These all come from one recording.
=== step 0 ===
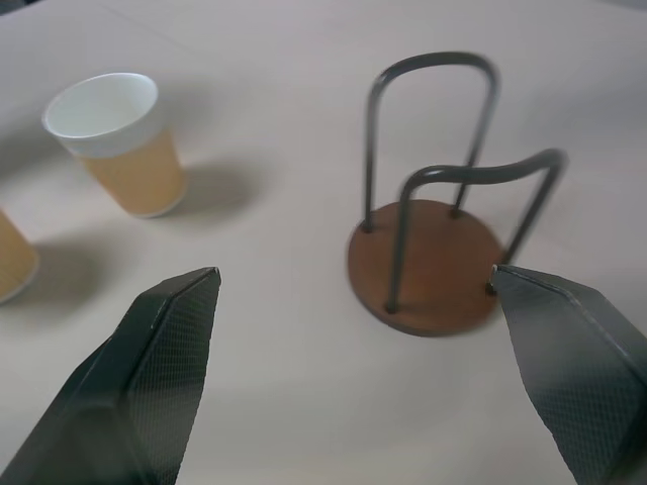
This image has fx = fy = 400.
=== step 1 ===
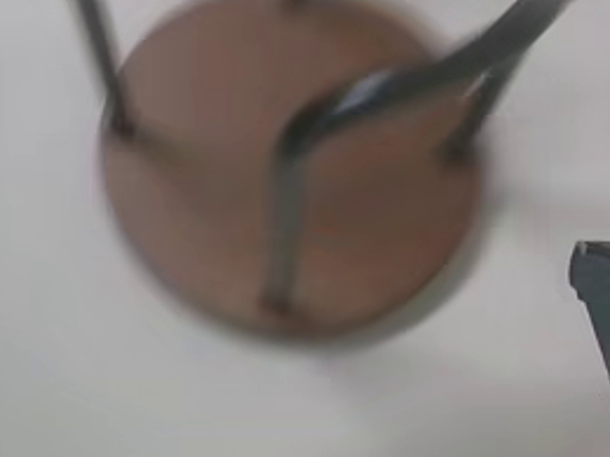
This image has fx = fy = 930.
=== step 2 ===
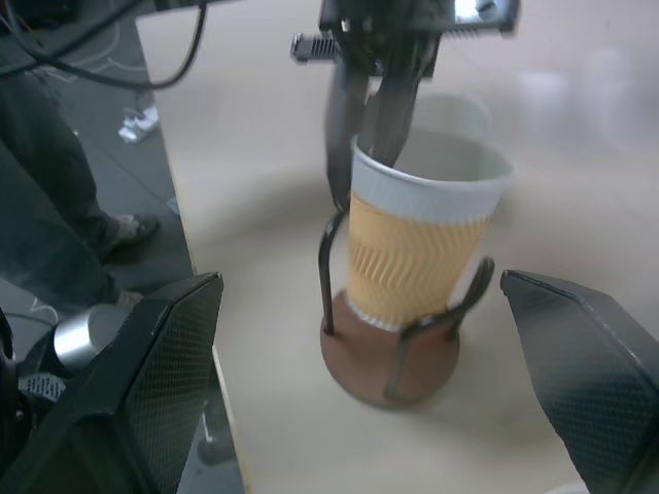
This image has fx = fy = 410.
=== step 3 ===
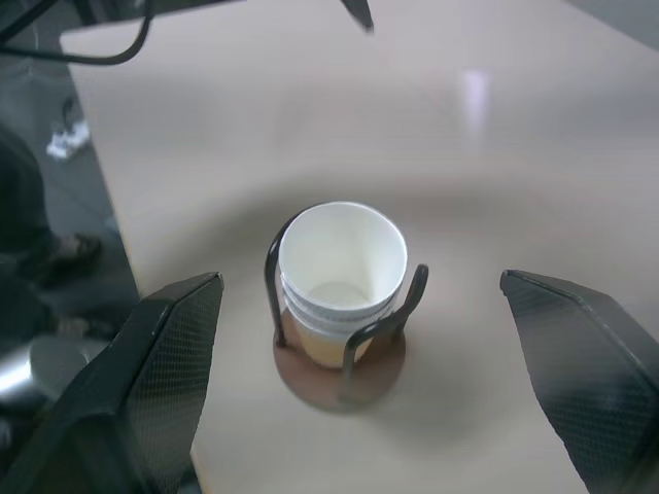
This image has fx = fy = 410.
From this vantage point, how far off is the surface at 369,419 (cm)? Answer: 29 centimetres
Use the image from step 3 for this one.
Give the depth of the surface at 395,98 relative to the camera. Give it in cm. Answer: 51 centimetres
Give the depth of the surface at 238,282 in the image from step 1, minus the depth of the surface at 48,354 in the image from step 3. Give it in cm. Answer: -19 centimetres
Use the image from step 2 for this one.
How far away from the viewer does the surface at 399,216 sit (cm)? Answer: 17 centimetres
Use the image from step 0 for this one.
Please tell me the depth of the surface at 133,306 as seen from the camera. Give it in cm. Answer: 7 centimetres
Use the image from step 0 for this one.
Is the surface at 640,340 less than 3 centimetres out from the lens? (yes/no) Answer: no
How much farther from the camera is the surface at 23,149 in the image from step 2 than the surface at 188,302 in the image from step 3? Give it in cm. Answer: 79 centimetres
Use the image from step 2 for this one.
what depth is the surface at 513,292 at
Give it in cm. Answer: 10 centimetres
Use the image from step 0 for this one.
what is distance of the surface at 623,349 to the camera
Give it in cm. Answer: 6 centimetres
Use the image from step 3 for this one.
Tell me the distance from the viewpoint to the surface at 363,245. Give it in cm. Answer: 25 centimetres
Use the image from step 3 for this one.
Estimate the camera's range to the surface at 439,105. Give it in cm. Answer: 50 centimetres
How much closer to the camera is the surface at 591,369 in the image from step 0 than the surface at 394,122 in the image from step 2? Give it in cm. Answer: 11 centimetres
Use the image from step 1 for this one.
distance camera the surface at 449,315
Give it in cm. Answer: 25 centimetres
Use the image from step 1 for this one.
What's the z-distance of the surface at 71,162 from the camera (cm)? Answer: 26 centimetres
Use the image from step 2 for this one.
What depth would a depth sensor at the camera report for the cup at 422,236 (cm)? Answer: 17 centimetres
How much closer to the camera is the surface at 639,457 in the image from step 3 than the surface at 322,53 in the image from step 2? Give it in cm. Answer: 13 centimetres
